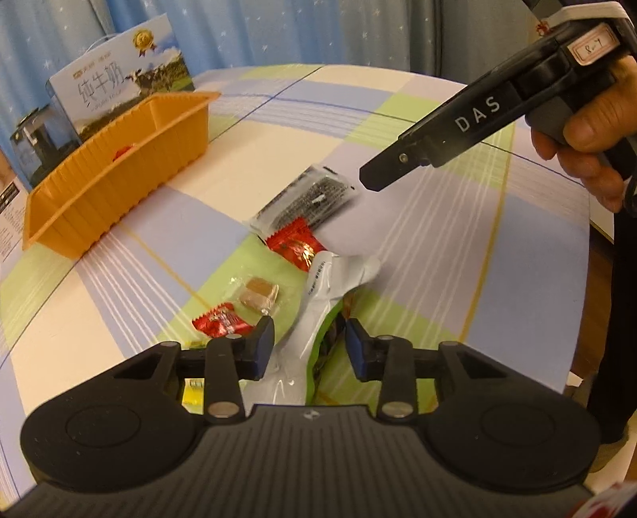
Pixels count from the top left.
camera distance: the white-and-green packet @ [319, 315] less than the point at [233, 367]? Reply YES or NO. NO.
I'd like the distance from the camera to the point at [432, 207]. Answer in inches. About 8.6in.
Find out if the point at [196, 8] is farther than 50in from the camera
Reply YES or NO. NO.
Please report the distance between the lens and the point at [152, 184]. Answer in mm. About 295mm.
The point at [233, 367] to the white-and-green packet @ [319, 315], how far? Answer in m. About 0.075m.
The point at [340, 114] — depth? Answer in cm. About 34.1cm.
